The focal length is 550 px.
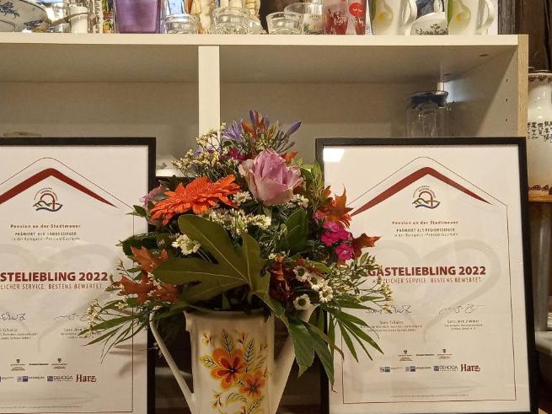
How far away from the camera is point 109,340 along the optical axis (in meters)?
0.90

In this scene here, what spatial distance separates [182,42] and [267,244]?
0.41 m

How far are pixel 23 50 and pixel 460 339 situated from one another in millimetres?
916

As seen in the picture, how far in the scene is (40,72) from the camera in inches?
43.4

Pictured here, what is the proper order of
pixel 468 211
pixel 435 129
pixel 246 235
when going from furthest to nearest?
pixel 435 129 → pixel 468 211 → pixel 246 235

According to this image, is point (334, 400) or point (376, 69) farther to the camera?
point (376, 69)

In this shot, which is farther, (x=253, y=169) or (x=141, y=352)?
(x=141, y=352)

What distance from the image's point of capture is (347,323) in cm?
80

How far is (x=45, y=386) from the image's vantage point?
2.84ft

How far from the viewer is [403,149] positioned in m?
1.01

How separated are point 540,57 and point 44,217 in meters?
1.18

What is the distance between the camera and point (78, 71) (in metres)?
1.10

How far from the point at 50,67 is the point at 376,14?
64 centimetres

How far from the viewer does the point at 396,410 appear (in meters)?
0.93

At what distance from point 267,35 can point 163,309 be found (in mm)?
500

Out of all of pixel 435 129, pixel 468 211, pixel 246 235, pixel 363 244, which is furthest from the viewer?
pixel 435 129

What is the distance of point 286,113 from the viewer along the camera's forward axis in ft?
4.11

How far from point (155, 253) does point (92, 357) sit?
246 millimetres

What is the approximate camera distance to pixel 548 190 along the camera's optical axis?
3.74 feet

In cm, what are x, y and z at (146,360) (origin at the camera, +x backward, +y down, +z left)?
(-90, 26, 22)

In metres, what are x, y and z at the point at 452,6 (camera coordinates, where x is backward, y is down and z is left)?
(-1.07, -0.37, -0.32)

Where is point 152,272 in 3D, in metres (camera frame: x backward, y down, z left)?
(-0.72, 0.09, 0.17)

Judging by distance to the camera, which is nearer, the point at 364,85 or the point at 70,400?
the point at 70,400
